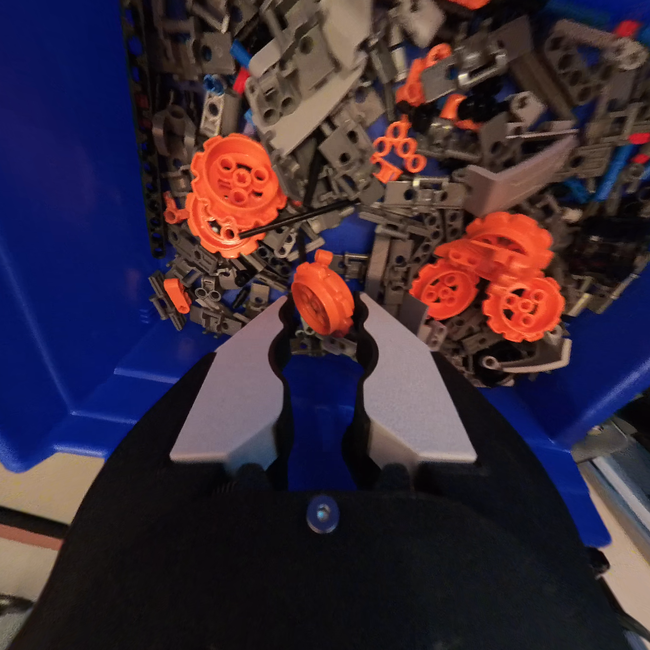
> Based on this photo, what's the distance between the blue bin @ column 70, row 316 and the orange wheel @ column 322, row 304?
10.4 centimetres
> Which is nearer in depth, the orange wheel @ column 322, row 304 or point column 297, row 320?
the orange wheel @ column 322, row 304
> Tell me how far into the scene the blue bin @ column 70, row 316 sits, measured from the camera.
11.2 centimetres
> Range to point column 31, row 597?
131.8 centimetres
